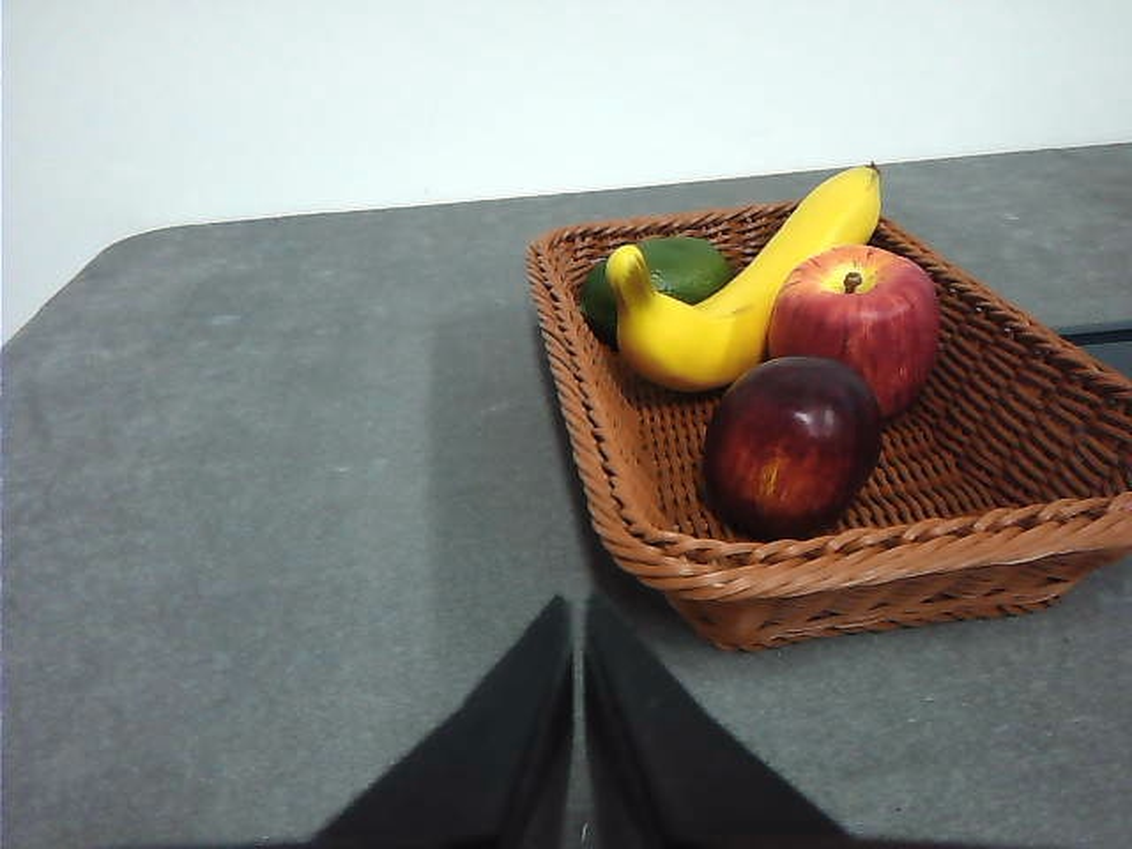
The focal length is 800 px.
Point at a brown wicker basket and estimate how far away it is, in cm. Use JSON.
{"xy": [848, 575], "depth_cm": 21.2}
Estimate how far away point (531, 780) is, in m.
0.083
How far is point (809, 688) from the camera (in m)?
0.253
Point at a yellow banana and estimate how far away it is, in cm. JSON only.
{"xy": [729, 301], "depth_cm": 37.6}
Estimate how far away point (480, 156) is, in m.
0.676
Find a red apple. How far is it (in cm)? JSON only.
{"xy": [855, 324], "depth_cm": 31.8}
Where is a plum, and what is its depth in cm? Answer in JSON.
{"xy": [791, 443], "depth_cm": 26.7}
